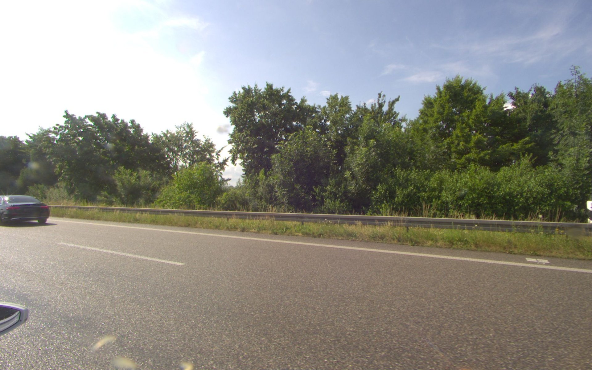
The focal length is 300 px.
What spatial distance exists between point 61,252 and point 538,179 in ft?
48.2

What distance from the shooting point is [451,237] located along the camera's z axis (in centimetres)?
872

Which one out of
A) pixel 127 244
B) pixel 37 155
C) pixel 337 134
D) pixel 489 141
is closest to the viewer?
pixel 127 244

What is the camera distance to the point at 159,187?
24804 mm

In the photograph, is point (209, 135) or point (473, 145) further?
point (209, 135)

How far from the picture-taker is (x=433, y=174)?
12.8 meters

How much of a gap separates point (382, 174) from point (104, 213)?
16872 millimetres

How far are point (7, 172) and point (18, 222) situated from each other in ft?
95.8

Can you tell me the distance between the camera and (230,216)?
13695mm

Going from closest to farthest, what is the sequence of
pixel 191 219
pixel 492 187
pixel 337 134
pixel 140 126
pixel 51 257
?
pixel 51 257
pixel 492 187
pixel 191 219
pixel 337 134
pixel 140 126

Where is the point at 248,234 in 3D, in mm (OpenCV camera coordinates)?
(-1818, 1608, 11526)

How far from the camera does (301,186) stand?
1547cm

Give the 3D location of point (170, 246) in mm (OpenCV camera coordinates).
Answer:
(-3640, 1560, 8747)

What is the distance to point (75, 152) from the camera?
87.7 feet

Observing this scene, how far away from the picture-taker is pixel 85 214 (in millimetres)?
19538

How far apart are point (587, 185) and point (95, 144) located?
3644 centimetres

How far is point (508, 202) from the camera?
35.0 feet

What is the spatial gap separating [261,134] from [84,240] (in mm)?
13175

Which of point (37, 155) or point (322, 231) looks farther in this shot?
point (37, 155)

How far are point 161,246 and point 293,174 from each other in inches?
334

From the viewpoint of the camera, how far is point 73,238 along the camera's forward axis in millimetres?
10326

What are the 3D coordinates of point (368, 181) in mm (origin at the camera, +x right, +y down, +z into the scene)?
(3273, -413, 13670)

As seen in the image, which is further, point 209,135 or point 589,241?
point 209,135
